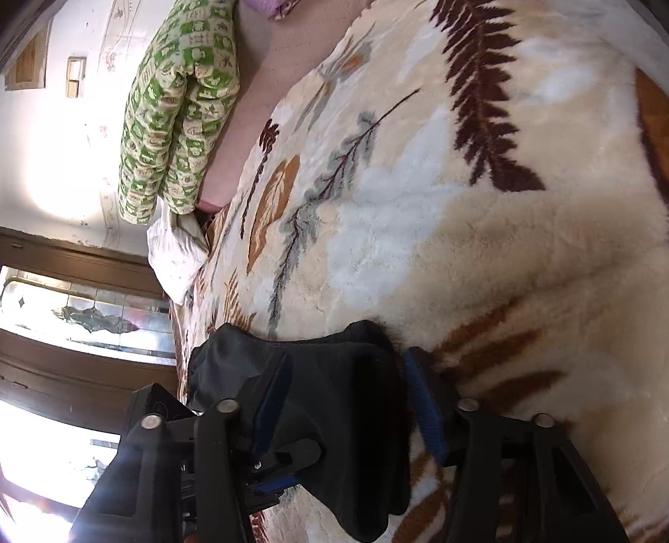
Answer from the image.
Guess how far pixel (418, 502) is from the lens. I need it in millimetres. ~85 millimetres
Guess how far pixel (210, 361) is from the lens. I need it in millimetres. ~362 millimetres
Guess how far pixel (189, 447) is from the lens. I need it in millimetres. ~62 millimetres
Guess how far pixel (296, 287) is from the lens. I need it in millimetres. ~230 millimetres
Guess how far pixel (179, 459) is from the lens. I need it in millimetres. ~60 millimetres
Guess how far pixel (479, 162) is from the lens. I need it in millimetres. ~104 millimetres
